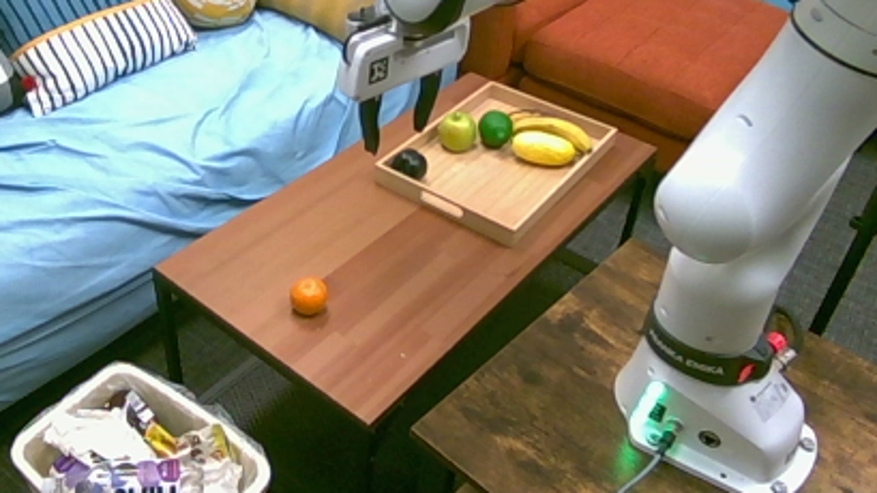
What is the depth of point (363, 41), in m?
1.001
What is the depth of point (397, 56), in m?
1.045
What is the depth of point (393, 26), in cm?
101.3
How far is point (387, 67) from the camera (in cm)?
103.7
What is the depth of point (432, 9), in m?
0.858
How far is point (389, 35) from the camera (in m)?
1.016
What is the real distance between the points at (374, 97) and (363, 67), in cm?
6.2
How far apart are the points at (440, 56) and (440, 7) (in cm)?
24.6
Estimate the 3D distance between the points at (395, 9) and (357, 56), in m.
0.126
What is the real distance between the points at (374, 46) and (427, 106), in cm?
17.1
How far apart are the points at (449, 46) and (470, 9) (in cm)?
21.1
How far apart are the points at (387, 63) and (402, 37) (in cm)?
3.6
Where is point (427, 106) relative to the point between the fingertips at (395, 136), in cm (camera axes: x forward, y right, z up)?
-0.4, 4.3, 4.0
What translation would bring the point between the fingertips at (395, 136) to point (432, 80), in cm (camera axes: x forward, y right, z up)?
-2.5, 4.6, 7.3
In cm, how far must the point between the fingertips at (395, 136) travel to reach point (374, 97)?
10.4
